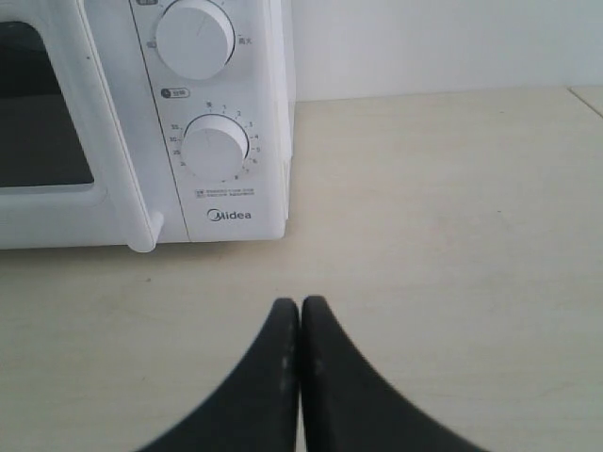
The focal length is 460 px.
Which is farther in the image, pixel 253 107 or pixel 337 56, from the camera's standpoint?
pixel 337 56

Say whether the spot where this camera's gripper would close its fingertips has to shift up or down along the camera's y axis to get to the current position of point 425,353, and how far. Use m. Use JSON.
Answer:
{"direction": "down", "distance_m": 0.068}

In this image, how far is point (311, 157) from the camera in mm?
546

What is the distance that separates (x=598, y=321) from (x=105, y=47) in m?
0.381

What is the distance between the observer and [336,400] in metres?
0.072

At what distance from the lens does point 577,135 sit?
0.554 metres

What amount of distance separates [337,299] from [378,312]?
32mm

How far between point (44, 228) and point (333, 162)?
0.297 meters

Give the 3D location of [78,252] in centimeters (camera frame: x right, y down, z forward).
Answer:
(-20.1, 4.3, 42.5)

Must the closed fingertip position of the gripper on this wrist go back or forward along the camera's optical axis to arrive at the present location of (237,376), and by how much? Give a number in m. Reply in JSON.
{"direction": "back", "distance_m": 0.040}

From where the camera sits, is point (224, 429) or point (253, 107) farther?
point (253, 107)

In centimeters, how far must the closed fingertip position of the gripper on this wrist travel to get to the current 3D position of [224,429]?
5.7

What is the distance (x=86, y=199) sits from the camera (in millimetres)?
361

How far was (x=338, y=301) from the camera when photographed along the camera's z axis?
35.8cm

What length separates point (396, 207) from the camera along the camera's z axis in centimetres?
45.5

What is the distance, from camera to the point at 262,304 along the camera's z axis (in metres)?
0.360

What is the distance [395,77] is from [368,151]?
165 millimetres

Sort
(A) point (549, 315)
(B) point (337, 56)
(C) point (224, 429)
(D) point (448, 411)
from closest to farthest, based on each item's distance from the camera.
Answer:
(C) point (224, 429), (D) point (448, 411), (A) point (549, 315), (B) point (337, 56)

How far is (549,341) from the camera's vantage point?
31.9 centimetres

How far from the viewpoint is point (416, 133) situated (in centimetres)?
58.0

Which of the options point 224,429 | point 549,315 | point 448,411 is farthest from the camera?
point 549,315

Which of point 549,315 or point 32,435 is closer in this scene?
point 32,435

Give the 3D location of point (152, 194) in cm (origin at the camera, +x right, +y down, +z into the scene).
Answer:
(-11.6, -0.9, 36.6)

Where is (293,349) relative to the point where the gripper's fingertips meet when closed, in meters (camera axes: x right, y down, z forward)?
(-0.001, -0.003, -0.028)

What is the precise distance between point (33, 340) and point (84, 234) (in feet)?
0.287

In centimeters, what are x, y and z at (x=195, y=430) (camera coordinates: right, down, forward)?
(-1.4, 3.1, 6.4)

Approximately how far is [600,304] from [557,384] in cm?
8.7
